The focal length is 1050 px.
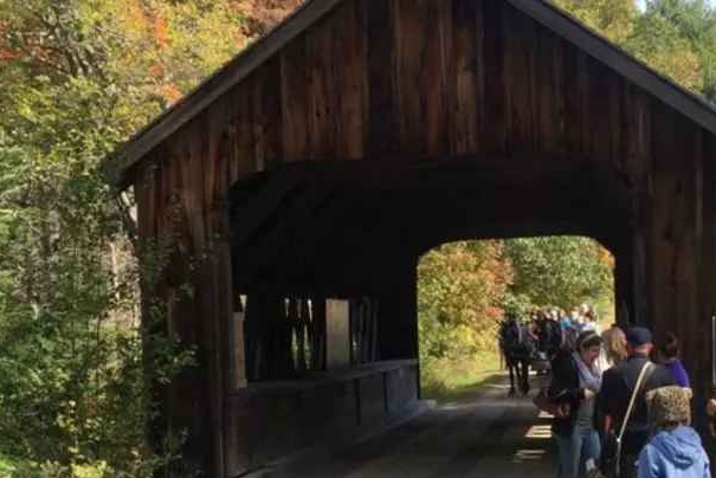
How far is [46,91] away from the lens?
17184mm

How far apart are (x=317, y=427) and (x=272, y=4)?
1600cm

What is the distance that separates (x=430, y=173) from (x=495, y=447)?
436cm

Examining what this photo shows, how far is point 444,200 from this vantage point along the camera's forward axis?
61.2 feet

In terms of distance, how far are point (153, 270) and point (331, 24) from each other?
3.06m

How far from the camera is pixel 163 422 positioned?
1084cm

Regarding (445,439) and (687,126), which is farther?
(445,439)

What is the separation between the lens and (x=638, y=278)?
33.5 ft

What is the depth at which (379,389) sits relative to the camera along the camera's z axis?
64.1ft

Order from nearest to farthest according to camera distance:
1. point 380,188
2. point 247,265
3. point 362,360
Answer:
1. point 247,265
2. point 380,188
3. point 362,360

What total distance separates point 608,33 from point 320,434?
38.0m

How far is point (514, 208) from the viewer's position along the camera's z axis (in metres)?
19.7

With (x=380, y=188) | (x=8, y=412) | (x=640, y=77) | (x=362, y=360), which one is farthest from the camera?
(x=362, y=360)

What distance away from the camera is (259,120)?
1076cm

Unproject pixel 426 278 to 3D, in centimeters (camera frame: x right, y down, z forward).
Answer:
(219, 127, 3377)

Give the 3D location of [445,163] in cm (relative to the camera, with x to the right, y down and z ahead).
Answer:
(104, -89, 1264)

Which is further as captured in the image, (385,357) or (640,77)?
(385,357)

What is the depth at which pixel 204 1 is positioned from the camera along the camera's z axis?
21109mm

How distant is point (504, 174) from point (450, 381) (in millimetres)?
17419

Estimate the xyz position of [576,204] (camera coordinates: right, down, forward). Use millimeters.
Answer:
(3885, -616, 18930)

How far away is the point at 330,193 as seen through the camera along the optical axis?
15.6m

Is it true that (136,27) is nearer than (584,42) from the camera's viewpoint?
No

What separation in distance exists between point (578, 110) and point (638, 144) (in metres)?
0.66
